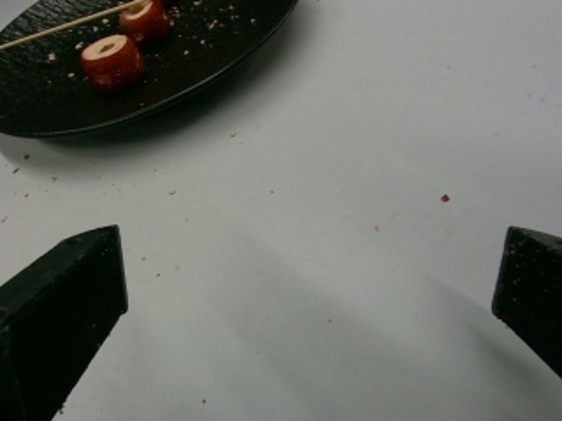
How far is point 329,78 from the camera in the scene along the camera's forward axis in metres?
0.189

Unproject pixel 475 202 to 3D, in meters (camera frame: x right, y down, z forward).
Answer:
(0.066, -0.003, 0.132)

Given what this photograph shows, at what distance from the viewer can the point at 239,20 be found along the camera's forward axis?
0.217 meters

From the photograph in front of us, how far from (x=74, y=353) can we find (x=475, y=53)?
19.4 cm

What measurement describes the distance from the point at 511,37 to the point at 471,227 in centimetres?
10.9

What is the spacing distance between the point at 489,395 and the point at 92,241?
103 millimetres

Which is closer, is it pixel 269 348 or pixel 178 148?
pixel 269 348

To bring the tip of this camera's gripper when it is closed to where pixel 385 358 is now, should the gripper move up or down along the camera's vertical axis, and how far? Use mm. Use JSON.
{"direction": "down", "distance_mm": 36}

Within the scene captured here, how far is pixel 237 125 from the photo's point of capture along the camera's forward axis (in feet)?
0.598

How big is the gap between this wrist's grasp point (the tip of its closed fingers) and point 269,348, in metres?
0.037

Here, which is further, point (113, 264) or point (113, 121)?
point (113, 121)

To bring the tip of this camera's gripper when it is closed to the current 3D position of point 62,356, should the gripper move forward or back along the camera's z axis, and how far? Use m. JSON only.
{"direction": "back", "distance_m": 0.048}

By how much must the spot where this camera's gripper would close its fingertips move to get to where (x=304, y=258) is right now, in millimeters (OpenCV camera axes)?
(2, 10, 20)

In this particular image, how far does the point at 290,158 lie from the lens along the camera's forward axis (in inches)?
6.38

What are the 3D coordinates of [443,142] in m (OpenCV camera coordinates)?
(0.063, -0.026, 0.150)

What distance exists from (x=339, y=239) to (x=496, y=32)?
0.440 ft

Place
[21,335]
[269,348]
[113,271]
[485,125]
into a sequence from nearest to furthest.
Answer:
1. [21,335]
2. [113,271]
3. [269,348]
4. [485,125]

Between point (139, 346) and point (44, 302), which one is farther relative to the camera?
point (139, 346)

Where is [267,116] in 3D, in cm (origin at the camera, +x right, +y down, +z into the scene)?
(-0.6, -4.5, 18.1)

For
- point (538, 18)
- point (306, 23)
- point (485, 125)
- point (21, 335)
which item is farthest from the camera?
point (306, 23)

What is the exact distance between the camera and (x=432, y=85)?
0.170 meters

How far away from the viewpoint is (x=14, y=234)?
17.0cm

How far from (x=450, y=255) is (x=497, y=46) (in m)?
0.114

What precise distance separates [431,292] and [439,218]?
0.090 feet

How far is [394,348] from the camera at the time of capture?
0.360ft

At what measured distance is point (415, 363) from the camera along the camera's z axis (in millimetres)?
106

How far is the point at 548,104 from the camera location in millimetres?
150
